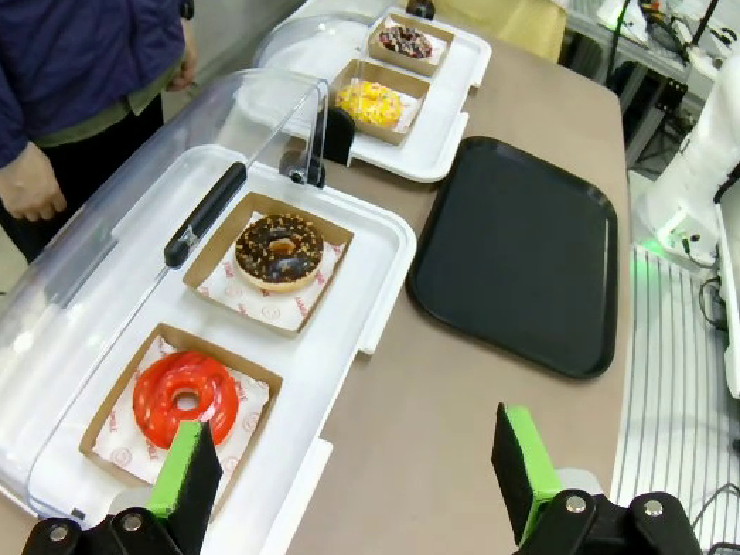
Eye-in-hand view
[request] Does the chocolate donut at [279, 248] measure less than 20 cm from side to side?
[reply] yes
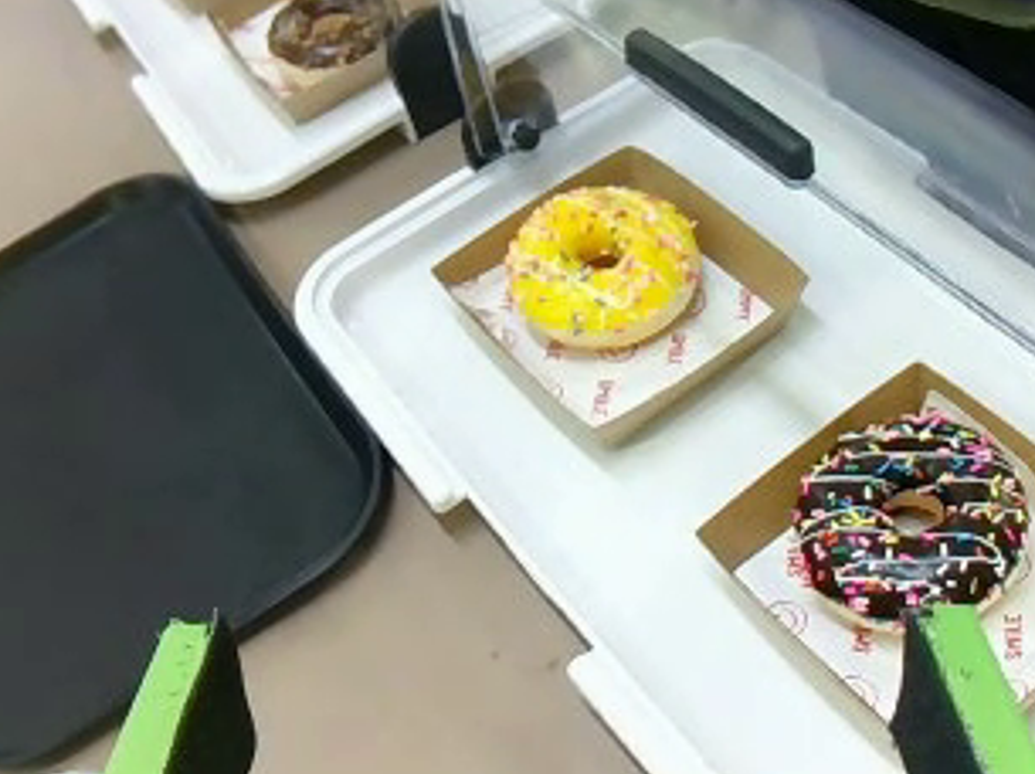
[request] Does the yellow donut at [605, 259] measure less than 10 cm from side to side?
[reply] yes
